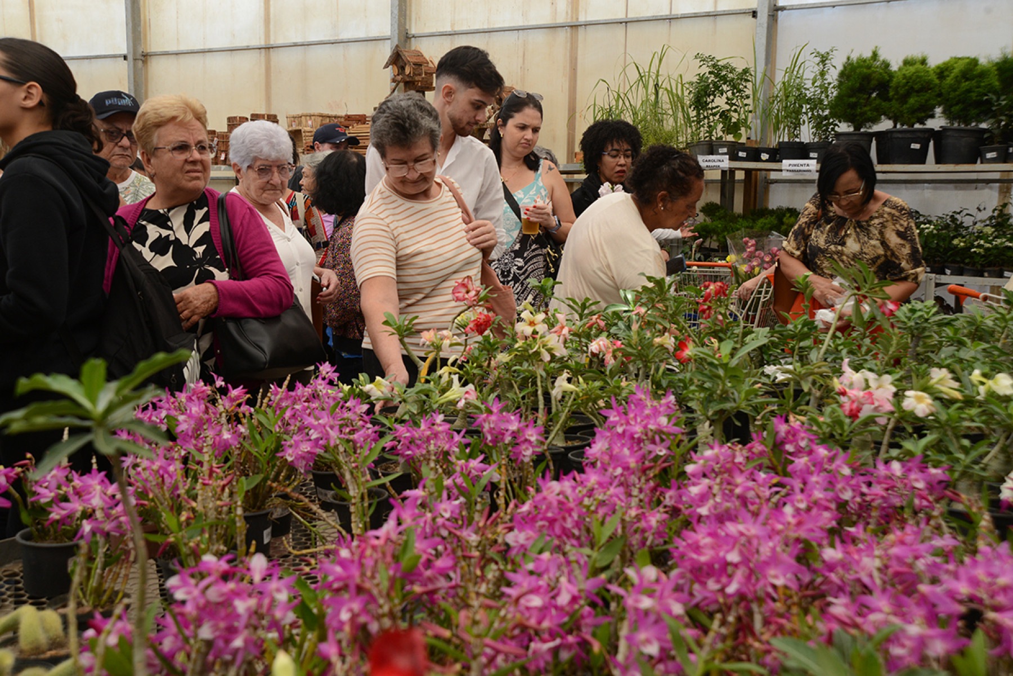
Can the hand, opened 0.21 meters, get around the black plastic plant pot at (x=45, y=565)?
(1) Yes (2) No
1
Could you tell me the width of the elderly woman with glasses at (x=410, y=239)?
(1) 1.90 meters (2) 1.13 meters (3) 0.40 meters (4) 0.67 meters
3
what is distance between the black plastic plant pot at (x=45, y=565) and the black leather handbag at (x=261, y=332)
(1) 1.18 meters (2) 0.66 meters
1
